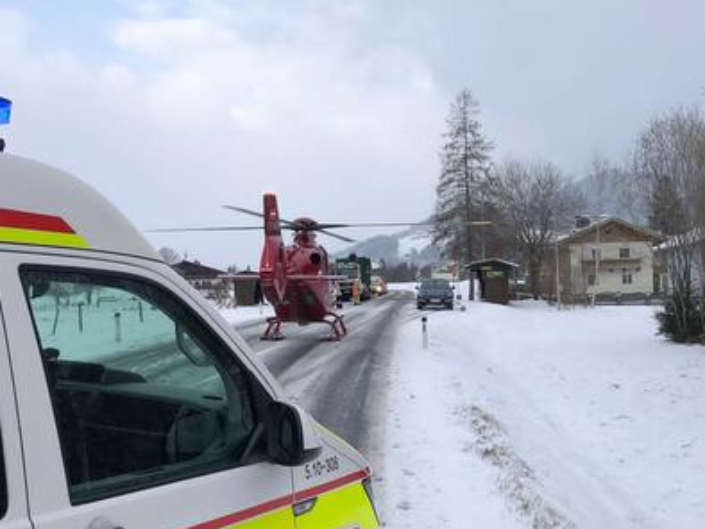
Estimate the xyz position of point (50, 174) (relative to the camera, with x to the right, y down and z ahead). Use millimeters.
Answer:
(-897, -269, 2257)

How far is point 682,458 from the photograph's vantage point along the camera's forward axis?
36.3 ft

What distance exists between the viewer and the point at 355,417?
1123cm

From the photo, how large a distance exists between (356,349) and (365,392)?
7.44 meters

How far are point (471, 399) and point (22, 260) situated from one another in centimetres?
1205

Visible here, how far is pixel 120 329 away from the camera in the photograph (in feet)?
8.49

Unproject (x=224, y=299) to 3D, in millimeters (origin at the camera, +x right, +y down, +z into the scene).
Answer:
(-7281, 1993, 43374)

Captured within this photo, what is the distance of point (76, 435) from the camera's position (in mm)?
2103

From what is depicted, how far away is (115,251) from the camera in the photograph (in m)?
2.36

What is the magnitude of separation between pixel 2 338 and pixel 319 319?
22.5 metres

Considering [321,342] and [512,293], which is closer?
[321,342]

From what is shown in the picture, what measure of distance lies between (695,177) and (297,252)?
1177 centimetres

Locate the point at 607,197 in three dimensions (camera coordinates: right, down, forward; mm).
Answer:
(24901, -6484, 78081)

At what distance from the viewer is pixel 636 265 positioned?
74184mm

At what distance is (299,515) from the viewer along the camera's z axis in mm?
2854

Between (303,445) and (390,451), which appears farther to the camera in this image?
(390,451)

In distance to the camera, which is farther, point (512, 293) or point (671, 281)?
point (512, 293)

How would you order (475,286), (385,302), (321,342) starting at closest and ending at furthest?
1. (321,342)
2. (385,302)
3. (475,286)

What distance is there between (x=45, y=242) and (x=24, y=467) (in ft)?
2.06

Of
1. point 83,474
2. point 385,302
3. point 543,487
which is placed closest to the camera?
point 83,474

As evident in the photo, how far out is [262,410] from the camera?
2.78 meters

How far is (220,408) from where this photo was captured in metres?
2.73

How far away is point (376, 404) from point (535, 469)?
11.1 ft
